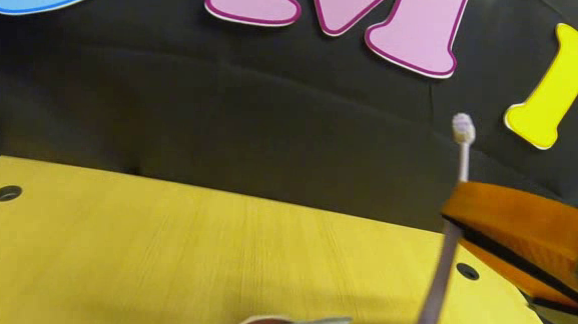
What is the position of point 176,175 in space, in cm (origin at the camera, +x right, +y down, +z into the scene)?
(-19.1, 2.1, 52.5)

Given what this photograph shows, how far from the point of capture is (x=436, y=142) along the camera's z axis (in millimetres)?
478

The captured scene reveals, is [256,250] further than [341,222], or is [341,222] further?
[341,222]

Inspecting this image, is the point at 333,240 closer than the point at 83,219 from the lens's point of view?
No

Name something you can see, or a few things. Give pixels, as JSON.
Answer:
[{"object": "toothbrush", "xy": [439, 283]}]

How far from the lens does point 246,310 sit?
0.303 m

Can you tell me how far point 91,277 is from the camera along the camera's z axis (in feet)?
0.920

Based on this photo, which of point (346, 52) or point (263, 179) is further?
point (263, 179)

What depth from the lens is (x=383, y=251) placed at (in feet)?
1.602

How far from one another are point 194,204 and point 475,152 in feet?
1.550

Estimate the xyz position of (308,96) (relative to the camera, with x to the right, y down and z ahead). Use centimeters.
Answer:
(2.7, -10.7, 44.7)

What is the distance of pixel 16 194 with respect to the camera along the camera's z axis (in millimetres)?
376

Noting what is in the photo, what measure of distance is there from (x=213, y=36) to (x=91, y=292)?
38.5 centimetres

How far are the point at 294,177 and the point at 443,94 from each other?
282 mm

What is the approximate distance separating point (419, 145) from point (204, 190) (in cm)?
36.4

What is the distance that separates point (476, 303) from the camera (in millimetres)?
413

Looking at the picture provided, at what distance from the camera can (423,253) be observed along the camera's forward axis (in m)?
0.520

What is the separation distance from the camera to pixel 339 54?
1.352 ft
